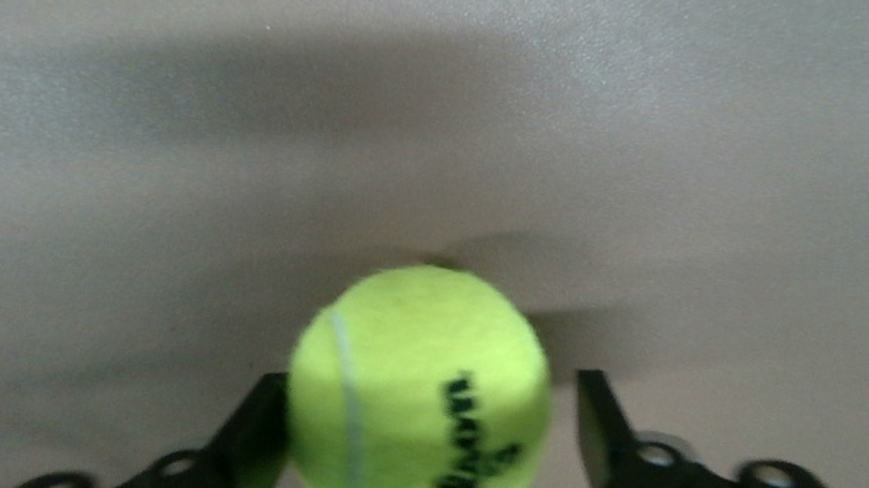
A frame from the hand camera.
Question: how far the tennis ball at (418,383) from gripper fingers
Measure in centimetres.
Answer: roughly 4.9 cm

